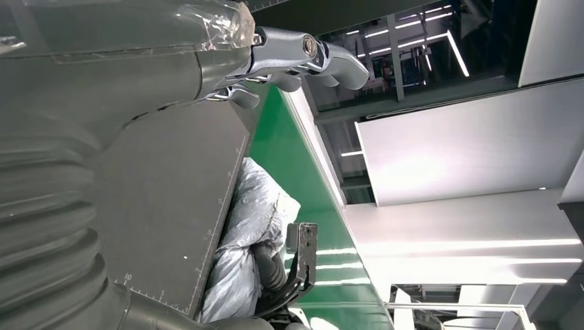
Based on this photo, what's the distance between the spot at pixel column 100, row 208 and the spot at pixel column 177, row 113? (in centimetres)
Approx. 13.4 centimetres

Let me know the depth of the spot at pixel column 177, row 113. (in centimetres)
Approx. 32.4 centimetres

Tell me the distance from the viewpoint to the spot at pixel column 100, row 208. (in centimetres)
Approx. 22.8 centimetres

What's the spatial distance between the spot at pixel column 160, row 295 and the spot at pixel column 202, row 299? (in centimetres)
Approx. 6.3 centimetres

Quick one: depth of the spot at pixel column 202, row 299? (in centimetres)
Approx. 32.3 centimetres

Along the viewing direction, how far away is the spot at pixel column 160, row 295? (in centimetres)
Approx. 27.1 centimetres

